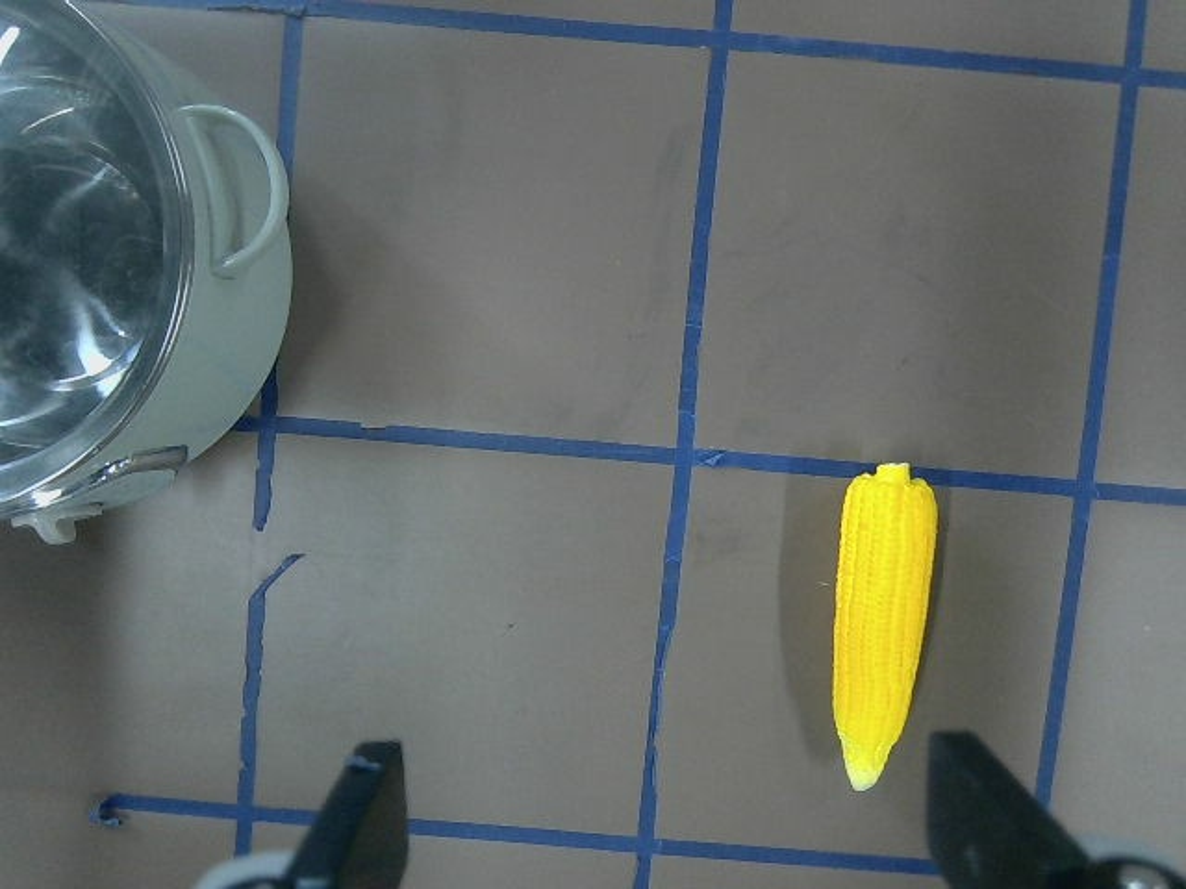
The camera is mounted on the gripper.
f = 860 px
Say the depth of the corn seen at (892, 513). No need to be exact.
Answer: That's 46 cm.
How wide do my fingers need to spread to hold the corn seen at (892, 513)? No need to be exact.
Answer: Around 5 cm, I'd say.
